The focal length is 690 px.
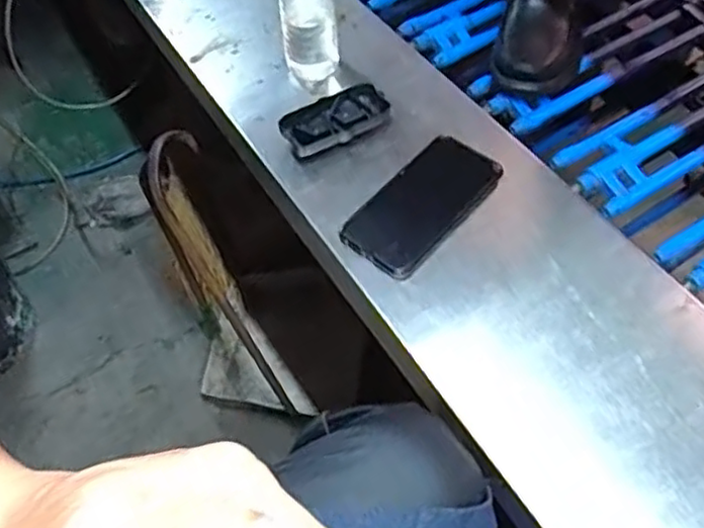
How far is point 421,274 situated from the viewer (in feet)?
2.021

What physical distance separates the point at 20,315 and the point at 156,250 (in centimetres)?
32.9

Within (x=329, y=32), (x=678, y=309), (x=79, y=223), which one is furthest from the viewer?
(x=79, y=223)

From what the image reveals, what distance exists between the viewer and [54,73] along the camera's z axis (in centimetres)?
161.2

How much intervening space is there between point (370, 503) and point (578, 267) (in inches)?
11.13

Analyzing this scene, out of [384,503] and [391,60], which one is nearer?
[384,503]

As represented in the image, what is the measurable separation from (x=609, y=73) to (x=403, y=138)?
302mm

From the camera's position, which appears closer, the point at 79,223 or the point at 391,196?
the point at 391,196

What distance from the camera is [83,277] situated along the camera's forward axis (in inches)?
62.29

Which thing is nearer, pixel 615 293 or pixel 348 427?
pixel 348 427

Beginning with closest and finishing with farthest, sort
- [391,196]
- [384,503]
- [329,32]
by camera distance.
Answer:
[384,503], [391,196], [329,32]

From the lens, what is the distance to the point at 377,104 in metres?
0.717

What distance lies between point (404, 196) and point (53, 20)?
1143 mm

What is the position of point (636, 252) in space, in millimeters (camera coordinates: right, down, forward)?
(254, -11, 624)

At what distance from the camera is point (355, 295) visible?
0.620 metres

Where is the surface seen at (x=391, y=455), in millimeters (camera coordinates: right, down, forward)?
(28, 134, 503)

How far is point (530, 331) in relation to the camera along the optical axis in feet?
1.926

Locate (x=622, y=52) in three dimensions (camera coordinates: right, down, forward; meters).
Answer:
(0.338, -0.265, 0.849)

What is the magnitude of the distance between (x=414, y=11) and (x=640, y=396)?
59.7 centimetres

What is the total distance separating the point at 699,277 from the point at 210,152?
908 millimetres

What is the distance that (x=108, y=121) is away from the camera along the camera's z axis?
5.814 ft

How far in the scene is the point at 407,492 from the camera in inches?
19.17

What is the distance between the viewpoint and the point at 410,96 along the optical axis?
745 millimetres
